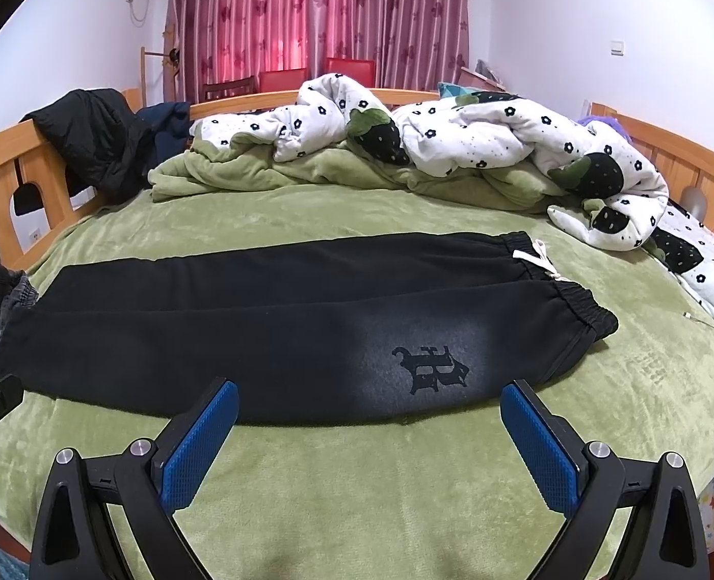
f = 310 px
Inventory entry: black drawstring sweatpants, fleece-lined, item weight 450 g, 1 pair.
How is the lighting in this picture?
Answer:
The room is evenly and brightly lit, with some light glowing through the curtains at the back.
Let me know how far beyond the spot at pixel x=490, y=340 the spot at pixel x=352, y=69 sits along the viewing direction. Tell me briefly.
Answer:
1.516 meters.
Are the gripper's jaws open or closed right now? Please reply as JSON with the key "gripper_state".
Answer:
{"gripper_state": "open"}
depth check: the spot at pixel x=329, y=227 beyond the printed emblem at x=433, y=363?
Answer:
Yes
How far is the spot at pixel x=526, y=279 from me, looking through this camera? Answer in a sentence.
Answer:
That's 0.382 meters.
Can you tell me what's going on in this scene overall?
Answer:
A pair of black pants is laid out on a bed with a fuzzy green cover, in front of a gripper with blue pads. Behind the pants is a rumpled, patterned white duvet, with dark clothing draped over the wooden bed frame on the left. Pink curtains hang at the back of the room.
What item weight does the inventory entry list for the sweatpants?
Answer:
The entry lists an item weight of 450 g.
